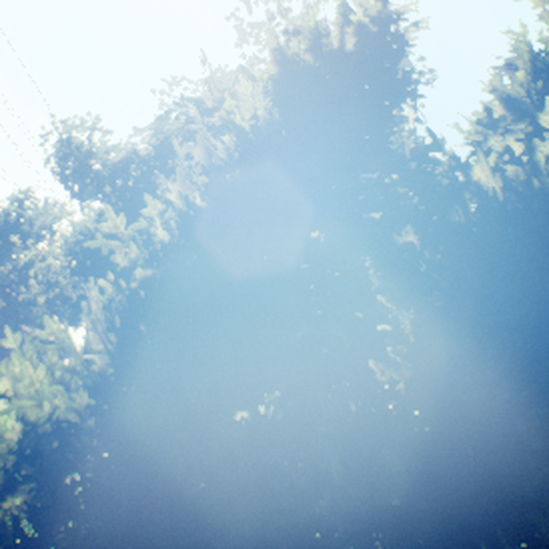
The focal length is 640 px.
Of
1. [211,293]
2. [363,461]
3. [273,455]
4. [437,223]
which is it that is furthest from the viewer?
[437,223]

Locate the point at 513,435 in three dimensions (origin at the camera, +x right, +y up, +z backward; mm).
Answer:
(2845, -1788, -8528)

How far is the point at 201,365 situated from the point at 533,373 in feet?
14.4

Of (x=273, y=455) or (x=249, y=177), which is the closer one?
(x=273, y=455)

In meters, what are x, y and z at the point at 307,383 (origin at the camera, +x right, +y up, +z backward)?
(0.47, -1.48, -10.22)

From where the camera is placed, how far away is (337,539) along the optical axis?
27.0 feet

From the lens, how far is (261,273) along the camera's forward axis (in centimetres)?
1103

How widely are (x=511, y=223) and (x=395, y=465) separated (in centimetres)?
344

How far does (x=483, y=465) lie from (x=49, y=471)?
5.20m

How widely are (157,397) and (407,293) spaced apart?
4.01 meters

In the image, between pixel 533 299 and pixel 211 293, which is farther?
pixel 211 293

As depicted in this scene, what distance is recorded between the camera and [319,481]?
9.39 meters

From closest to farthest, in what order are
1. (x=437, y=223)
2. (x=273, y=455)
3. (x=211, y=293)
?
1. (x=273, y=455)
2. (x=211, y=293)
3. (x=437, y=223)

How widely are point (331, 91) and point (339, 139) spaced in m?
1.57

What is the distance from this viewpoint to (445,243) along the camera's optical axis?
33.3ft

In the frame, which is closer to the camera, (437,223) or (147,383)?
(147,383)

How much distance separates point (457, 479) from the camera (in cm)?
834

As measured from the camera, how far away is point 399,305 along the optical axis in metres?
10.8

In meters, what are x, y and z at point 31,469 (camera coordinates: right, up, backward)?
(-2.93, -2.21, -8.24)

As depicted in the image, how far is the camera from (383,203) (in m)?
11.5

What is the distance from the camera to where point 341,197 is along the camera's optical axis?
36.0 feet

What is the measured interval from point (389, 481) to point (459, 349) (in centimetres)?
192

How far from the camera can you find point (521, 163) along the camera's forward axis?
924 centimetres
